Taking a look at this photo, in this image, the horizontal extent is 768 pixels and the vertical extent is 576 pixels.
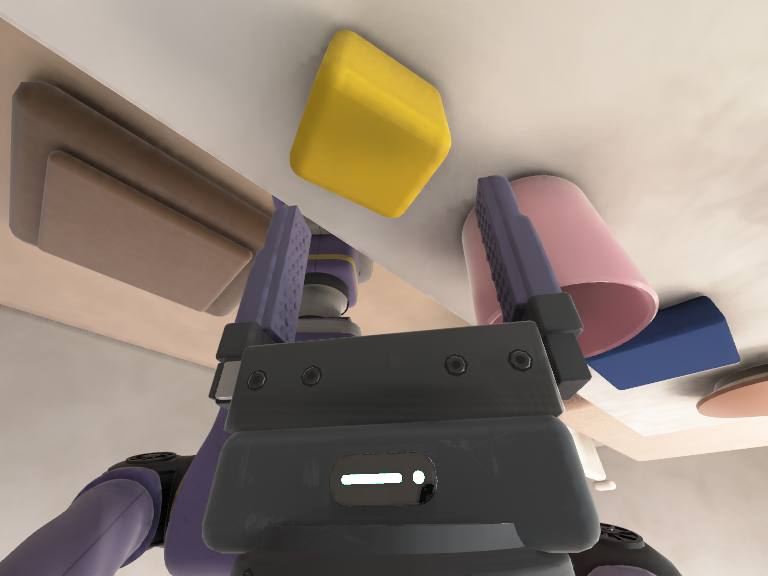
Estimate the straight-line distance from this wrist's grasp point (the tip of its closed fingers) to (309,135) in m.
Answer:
0.042

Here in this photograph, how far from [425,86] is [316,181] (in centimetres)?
6.9

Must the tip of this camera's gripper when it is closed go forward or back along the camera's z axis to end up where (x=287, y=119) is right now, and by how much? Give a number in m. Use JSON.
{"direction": "forward", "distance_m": 0.051}

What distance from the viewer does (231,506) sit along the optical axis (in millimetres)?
57

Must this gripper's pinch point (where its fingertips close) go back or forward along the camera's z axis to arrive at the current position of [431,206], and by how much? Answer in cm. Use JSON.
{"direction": "forward", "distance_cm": 9.5}

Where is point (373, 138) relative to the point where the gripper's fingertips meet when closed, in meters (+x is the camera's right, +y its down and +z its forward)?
(-0.006, -0.027, -0.001)

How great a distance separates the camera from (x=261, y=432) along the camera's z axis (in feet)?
0.214

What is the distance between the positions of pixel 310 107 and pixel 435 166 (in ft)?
0.181

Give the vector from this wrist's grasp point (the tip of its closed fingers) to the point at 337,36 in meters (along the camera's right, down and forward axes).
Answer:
(-0.021, -0.075, 0.008)

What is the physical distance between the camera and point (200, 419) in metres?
2.395

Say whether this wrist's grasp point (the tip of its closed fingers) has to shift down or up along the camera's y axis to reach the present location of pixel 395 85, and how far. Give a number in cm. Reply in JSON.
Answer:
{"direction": "up", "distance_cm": 5.0}

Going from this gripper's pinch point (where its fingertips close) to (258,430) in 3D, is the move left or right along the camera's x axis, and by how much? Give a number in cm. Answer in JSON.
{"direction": "left", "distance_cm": 2.8}

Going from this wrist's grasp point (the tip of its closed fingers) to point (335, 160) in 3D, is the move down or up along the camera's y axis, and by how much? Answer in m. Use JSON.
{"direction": "up", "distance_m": 0.021}

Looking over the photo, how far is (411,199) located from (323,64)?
0.207 ft

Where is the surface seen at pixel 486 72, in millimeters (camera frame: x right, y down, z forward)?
(52, -109, 159)

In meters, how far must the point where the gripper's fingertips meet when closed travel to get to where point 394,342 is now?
0.071

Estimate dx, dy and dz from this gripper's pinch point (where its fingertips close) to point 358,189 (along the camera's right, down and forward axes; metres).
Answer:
(-0.013, -0.013, 0.017)

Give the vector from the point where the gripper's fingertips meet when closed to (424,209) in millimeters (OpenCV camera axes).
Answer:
(27, -24, 97)

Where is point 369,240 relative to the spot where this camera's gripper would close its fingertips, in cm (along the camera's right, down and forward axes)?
(-1.3, -0.5, 12.1)

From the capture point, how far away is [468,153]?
0.192 meters
